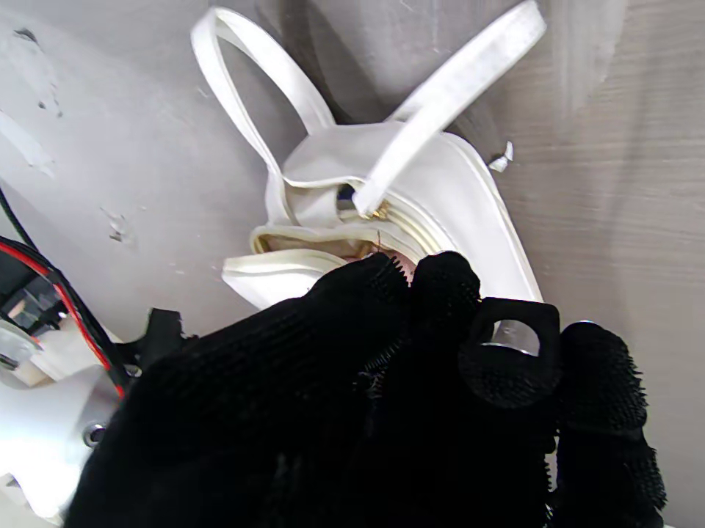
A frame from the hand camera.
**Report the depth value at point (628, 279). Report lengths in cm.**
around 23.9 centimetres

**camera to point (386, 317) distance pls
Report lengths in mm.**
around 91 millimetres

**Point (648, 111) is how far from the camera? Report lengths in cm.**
around 17.2 centimetres

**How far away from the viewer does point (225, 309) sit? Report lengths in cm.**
around 60.5 centimetres

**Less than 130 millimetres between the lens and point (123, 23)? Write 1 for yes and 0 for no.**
0

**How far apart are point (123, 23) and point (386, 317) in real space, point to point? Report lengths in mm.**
around 302 millimetres

